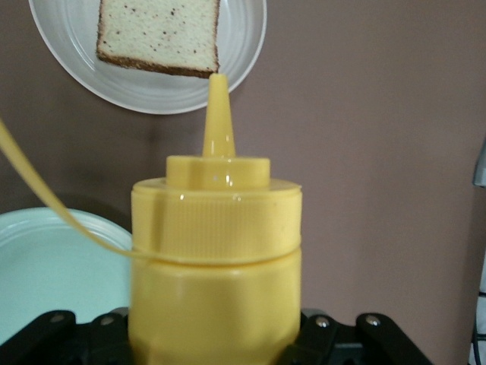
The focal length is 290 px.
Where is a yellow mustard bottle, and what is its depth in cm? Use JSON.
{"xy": [218, 300], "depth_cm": 7.8}
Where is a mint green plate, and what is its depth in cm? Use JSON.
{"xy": [53, 269], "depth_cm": 25.7}
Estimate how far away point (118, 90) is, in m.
0.26
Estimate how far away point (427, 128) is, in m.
0.37
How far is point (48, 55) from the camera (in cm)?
25.7
